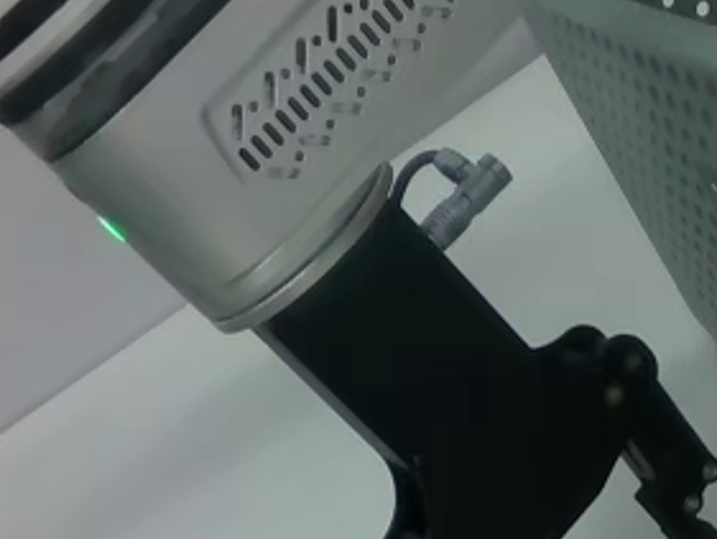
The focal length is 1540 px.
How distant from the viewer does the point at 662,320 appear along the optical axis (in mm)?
559

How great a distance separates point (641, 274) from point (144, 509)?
0.764 ft

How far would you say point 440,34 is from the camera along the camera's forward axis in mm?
321

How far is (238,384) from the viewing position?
2.322ft

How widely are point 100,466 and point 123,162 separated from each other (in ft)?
1.411

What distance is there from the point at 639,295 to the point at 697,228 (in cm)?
14.6

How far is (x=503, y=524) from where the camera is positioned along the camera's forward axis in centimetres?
37.3

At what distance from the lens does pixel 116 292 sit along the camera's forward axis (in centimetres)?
81.2

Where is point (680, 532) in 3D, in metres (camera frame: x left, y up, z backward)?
(-0.088, -0.072, -0.415)

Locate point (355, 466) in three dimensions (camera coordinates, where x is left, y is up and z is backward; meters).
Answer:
(0.001, -0.076, -0.596)

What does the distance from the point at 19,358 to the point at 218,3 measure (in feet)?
1.751

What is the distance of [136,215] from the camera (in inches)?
12.46

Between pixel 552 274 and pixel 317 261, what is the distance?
0.316 metres

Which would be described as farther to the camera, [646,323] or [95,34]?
[646,323]

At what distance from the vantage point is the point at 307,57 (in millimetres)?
311

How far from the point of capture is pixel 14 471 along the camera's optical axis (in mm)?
762

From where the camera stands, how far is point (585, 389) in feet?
1.227

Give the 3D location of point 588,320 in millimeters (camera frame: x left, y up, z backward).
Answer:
(-88, -19, -587)

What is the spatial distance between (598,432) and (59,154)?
147 millimetres
